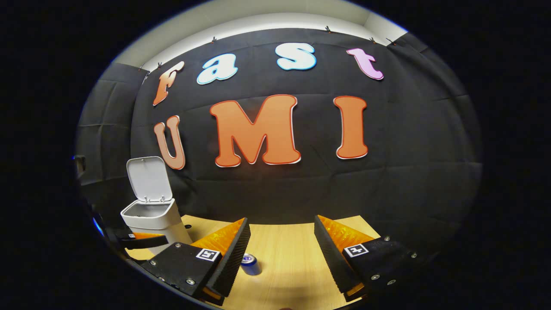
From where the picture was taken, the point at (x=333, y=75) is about 48.2 cm away.
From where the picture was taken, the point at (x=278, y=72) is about 50.0 cm away.
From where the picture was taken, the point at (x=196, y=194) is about 62.7 cm away.
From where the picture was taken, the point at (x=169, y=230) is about 27.4 cm away.
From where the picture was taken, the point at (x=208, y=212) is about 64.9 cm away.
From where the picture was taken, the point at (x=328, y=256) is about 8.0 cm away.
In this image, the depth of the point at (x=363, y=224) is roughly 51.3 cm.
